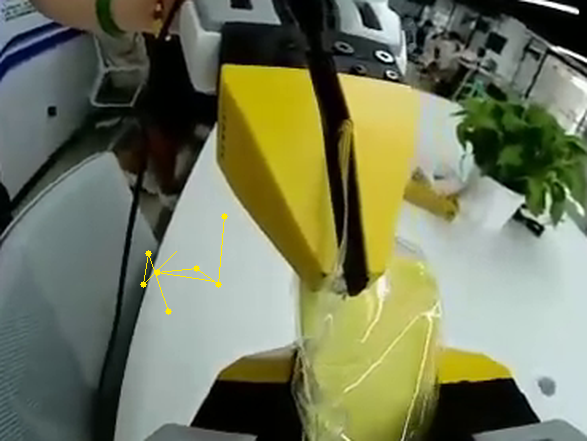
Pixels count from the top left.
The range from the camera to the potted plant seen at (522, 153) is 55.0 centimetres.
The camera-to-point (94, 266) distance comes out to 35.6 centimetres.
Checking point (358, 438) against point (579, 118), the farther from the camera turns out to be point (579, 118).
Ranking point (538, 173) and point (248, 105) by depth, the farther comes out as point (538, 173).
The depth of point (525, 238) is 72.2 centimetres.
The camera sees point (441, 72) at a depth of 474.3 centimetres.
